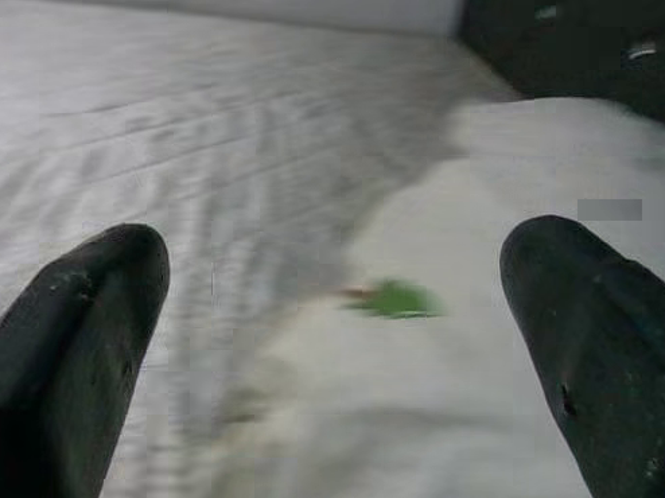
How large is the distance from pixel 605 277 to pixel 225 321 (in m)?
0.419

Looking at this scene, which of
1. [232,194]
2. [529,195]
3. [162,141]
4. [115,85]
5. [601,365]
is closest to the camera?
[601,365]

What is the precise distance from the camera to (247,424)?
11.88 inches

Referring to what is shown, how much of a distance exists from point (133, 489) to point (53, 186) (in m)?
0.394

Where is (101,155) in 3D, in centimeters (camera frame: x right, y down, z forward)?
(-29.5, -11.9, 67.6)

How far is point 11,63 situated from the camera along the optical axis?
88.2cm

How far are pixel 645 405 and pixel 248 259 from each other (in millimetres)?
495

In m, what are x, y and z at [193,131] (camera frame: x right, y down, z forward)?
(-0.200, -0.169, 0.766)

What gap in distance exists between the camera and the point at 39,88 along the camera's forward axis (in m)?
0.821

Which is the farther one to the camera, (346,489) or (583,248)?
(346,489)

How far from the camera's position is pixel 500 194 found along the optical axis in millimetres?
392

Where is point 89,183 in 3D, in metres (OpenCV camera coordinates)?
(-0.283, -0.076, 0.618)

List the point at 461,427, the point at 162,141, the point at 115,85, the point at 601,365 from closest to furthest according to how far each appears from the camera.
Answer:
the point at 601,365
the point at 461,427
the point at 162,141
the point at 115,85

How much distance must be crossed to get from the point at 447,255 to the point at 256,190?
36.2cm

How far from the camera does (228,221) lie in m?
0.594

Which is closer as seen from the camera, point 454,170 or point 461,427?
point 461,427

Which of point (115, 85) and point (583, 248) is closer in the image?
point (583, 248)

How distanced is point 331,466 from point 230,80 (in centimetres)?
80.6

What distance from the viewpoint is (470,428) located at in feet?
0.867

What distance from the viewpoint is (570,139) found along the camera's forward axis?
52.1 centimetres

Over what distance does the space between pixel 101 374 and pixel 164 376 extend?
365 millimetres

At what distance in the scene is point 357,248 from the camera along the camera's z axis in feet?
1.272

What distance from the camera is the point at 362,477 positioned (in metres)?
0.268
